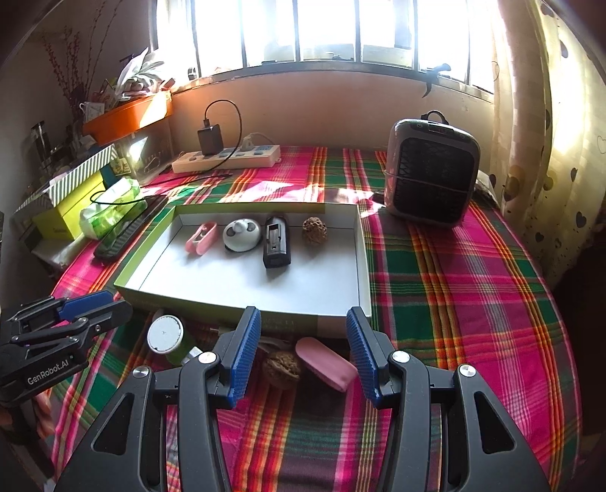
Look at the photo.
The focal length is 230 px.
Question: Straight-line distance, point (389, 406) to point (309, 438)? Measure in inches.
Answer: The distance is about 3.8 inches.

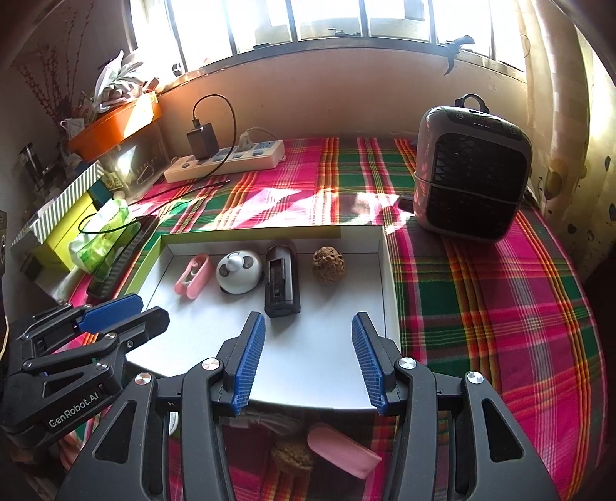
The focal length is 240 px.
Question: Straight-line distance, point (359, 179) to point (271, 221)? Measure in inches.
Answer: The distance is about 5.6 inches.

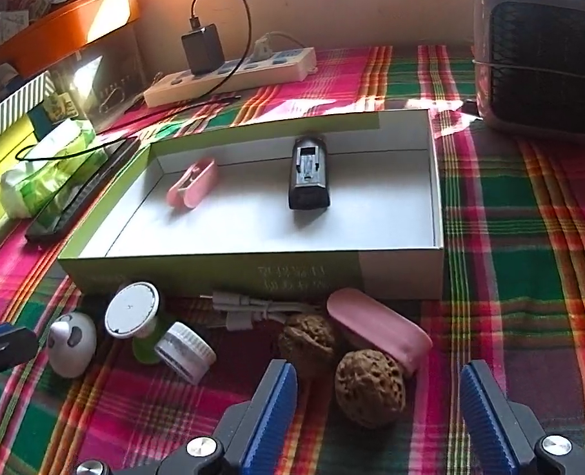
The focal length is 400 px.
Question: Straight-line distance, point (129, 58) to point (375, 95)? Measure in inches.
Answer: The distance is about 19.3 inches.

